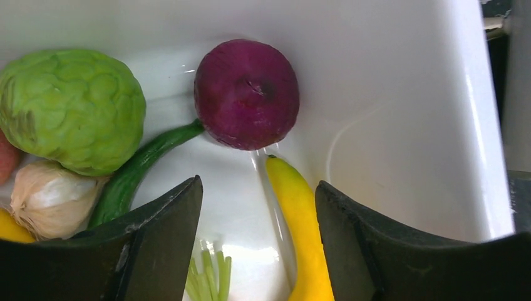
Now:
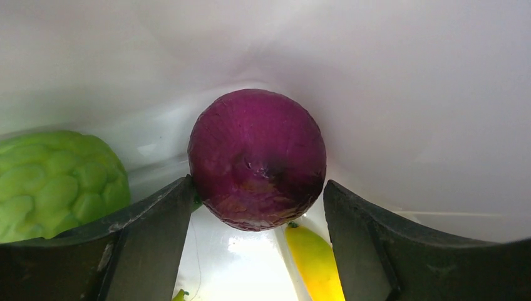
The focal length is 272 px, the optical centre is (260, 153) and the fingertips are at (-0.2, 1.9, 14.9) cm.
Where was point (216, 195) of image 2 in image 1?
[219, 112]
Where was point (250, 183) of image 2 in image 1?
[249, 100]
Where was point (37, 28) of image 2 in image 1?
out of view
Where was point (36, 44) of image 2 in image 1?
out of view
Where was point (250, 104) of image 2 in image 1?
[248, 46]
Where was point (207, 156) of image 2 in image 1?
[213, 81]
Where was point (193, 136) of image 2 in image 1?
[200, 69]
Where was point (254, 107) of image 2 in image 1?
[252, 48]
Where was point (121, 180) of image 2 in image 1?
[141, 95]
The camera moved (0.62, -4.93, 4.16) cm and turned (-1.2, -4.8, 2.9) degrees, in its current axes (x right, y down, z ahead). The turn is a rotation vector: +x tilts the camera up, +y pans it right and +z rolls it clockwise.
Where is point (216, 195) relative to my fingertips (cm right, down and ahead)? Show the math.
In image 1: (219, 112)
Lens distortion: small
With the camera's turn undone = (219, 112) rotated by (1.2, 4.8, -2.9) degrees = (240, 108)
Shift in y = 108 - 195 = -87 px
Pixels from centre = 108 - 153 = -45 px
Depth = (focal length * move down - pixels from centre * move ahead) / shift = (272 * (-4.93) - (-45) * 4.16) / (-87) = (-1340.96 - (-187.2)) / (-87) = -1153.76 / (-87) = 13.3 cm
Right of the camera = (x - centre x) * depth / focal length = (216 - 260) * 13.3 / 272 = -2.2 cm
Down from the camera = (y - centre y) * depth / focal length = (195 - 153) * 13.3 / 272 = 2.1 cm
From the fingertips = (right, down, depth) - fingertips = (-2.2, 2.1, 13.3) - (-0.2, 1.9, 14.9) = (-2.0, 0.2, -1.6) cm
If I closed now, would that point be between the fingertips? maybe
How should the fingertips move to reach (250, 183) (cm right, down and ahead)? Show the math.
In image 1: (249, 100)
Lens distortion: small
With the camera's turn undone = (249, 100) rotated by (1.2, 4.8, -2.9) degrees = (269, 94)
Shift in y = 94 - 183 = -89 px
Pixels from centre = 94 - 153 = -59 px
Depth = (focal length * move down - pixels from centre * move ahead) / shift = (272 * (-4.93) - (-59) * 4.16) / (-89) = (-1340.96 - (-245.44)) / (-89) = -1095.52 / (-89) = 12.3 cm
Right of the camera = (x - centre x) * depth / focal length = (250 - 260) * 12.3 / 272 = -0.5 cm
Down from the camera = (y - centre y) * depth / focal length = (183 - 153) * 12.3 / 272 = 1.4 cm
From the fingertips = (right, down, depth) - fingertips = (-0.5, 1.4, 12.3) - (-0.2, 1.9, 14.9) = (-0.3, -0.5, -2.6) cm
If I closed now, would that point be between the fingertips? no
